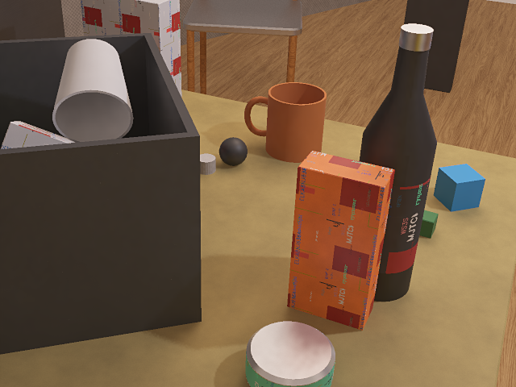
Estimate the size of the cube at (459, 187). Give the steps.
Actual span ≈ 6.2 cm
Edge pixels: (435, 183), (481, 192)
Apparent span = √((481 - 435)² + (192 - 183)²) = 47 px
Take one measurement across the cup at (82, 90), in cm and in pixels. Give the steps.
Actual span ≈ 7.2 cm
Edge pixels: (57, 93), (125, 86)
Apparent span = √((125 - 57)² + (93 - 86)²) = 68 px
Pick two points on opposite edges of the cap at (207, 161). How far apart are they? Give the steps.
Actual span ≈ 3.0 cm
Edge pixels: (207, 154), (207, 174)
Apparent span = 174 - 154 = 20 px
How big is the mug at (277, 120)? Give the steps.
Actual span ≈ 12.4 cm
Edge pixels: (244, 117), (323, 125)
Apparent span = √((323 - 244)² + (125 - 117)²) = 79 px
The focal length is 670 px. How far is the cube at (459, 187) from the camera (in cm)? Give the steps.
Distance = focal length × actual span / apparent span = 670 × 6.2 / 47 = 88.4 cm
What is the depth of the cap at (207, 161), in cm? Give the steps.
Distance = focal length × actual span / apparent span = 670 × 3.0 / 20 = 100.5 cm
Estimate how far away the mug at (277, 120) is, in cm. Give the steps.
Distance = focal length × actual span / apparent span = 670 × 12.4 / 79 = 105.2 cm
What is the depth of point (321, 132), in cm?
103.4
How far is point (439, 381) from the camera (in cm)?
65.9
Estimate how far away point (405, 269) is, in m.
0.744
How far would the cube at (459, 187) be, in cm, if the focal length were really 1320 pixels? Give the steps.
Distance = focal length × actual span / apparent span = 1320 × 6.2 / 47 = 174.1 cm
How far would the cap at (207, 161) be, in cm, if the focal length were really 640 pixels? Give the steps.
Distance = focal length × actual span / apparent span = 640 × 3.0 / 20 = 96.0 cm
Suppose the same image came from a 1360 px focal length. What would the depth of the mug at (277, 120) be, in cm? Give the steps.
Distance = focal length × actual span / apparent span = 1360 × 12.4 / 79 = 213.5 cm
